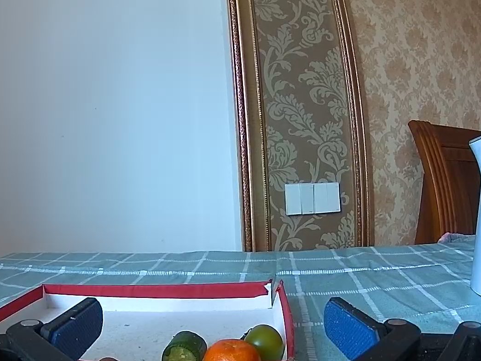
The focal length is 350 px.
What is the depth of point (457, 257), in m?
0.543
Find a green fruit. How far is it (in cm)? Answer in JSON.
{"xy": [269, 342], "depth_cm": 27.2}
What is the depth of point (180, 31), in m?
0.970
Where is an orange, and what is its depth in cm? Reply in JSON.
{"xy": [226, 353], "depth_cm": 24.7}
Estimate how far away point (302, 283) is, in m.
0.506
